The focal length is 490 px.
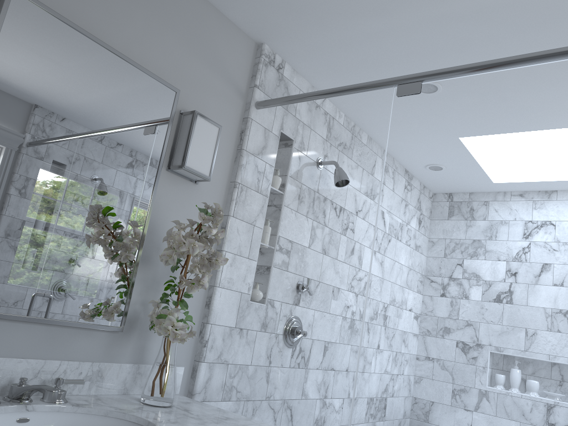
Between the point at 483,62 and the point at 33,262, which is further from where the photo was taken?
the point at 483,62

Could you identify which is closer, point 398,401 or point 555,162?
point 398,401

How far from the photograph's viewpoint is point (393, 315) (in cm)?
560

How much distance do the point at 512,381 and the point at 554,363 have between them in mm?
464

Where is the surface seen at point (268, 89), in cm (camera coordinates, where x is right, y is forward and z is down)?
(-8, 246, -62)

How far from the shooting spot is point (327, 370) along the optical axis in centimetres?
483

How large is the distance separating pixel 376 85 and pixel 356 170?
172 inches

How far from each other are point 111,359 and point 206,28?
1431 mm

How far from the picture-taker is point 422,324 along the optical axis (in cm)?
584

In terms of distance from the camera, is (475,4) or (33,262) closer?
(33,262)

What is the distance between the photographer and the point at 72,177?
1.65 metres

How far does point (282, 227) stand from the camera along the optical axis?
18.6 feet

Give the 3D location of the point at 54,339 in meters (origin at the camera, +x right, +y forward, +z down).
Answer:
(-0.76, 1.62, 0.42)

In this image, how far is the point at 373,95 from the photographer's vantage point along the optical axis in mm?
6393

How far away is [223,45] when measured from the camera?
2.26m

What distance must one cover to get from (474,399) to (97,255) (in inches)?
181

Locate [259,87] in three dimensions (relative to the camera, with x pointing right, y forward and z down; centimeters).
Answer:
(-12, 240, -61)

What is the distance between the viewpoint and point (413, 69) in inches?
96.0

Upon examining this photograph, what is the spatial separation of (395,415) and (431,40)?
13.6 ft

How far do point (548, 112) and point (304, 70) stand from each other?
409 centimetres

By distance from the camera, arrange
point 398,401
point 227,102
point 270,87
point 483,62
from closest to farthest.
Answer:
point 483,62 < point 227,102 < point 270,87 < point 398,401

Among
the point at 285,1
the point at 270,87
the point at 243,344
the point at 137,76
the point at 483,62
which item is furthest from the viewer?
the point at 243,344

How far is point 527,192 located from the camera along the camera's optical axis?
6.21 metres
